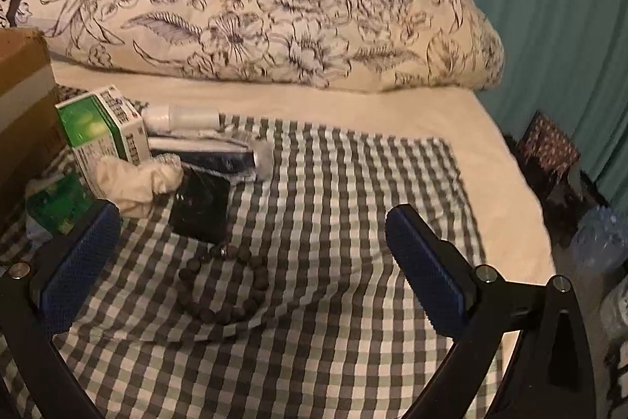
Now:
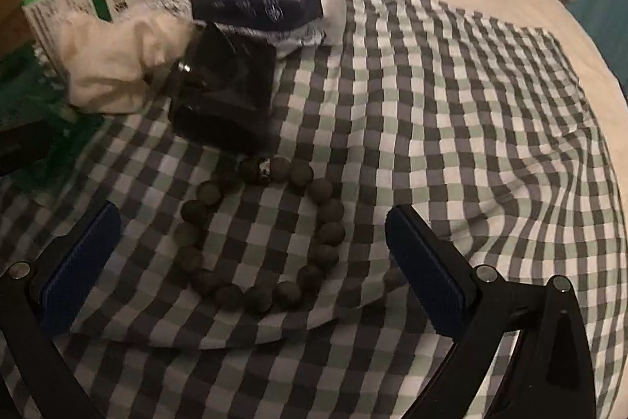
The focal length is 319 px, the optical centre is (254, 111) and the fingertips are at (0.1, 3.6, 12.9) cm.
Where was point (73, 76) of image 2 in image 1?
[108, 195]
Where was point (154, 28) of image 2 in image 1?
[160, 173]
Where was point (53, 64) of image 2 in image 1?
[89, 183]
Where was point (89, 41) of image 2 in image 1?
[118, 176]
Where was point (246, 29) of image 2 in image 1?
[212, 170]
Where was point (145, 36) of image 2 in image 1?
[155, 177]
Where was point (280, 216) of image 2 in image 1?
[233, 276]
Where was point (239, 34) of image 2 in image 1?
[207, 173]
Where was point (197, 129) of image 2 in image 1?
[185, 229]
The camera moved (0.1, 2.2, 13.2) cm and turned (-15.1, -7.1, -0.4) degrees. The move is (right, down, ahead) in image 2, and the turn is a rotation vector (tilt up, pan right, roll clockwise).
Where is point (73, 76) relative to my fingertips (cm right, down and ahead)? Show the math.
Same point in image 1: (108, 195)
Lens distortion: significant, but it mostly cancels in the depth
Corrected for the turn = (108, 195) rotated by (15.1, 7.1, 0.4) degrees = (157, 106)
Shift in x = 157 − 73 = 84 px
Pixels from centre = 157 − 254 = -97 px
Depth = (focal length × move right − pixels from centre × move ahead) / shift = (319 × 0.1 − (-97) × 13.2) / 84 = (31.9 − (-1280.4)) / 84 = 1312.3 / 84 = 15.6 cm
Right of the camera ≈ -10.1 cm
Down from the camera ≈ -1.9 cm
From the fingertips = (right, down, depth) − fingertips = (-10.1, -1.9, 15.6) − (0.1, 3.6, 12.9) = (-10.2, -5.5, 2.7) cm
Between the fingers? no
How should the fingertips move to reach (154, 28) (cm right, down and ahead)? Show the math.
Same point in image 1: (160, 173)
Lens distortion: too large to triangulate
Depth by eye ≈ 14.6 cm
Right of the camera ≈ -4.9 cm
Down from the camera ≈ -4.0 cm
From the fingertips = (right, down, depth) − fingertips = (-4.9, -4.0, 14.6) − (0.1, 3.6, 12.9) = (-5.0, -7.6, 1.7) cm
Between the fingers? no
